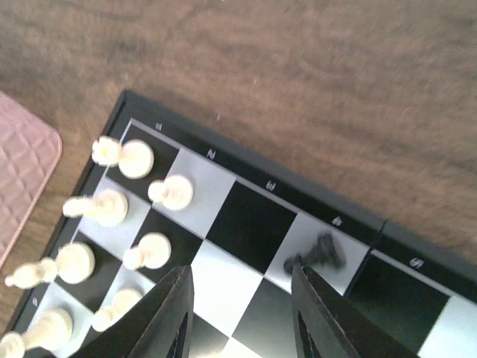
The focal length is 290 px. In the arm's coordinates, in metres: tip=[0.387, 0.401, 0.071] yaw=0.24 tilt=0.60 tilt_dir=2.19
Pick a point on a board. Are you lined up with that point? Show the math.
Board: pixel (254, 214)
Spot straight below the gripper: (260, 265)
Offset right in the picture ≈ -0.003 m
Offset up in the picture ≈ 0.022 m
Picture right, in the arm's axes = (cos(yaw), sin(yaw)) = (cos(0.24), sin(0.24)) = (0.971, 0.238)
Picture up, in the arm's axes = (-sin(yaw), cos(yaw)) = (-0.238, 0.971)
Move = offset right × picture right + offset up × picture up = -0.003 × (0.971, 0.238) + 0.022 × (-0.238, 0.971) = (-0.008, 0.021) m
New position = tip + move = (0.387, 0.401) + (-0.008, 0.021) = (0.379, 0.422) m
Length of the move = √((-0.008)² + 0.021²) = 0.022 m
Lined up (within 0.02 m)? 0.022 ≥ 0.02, so no
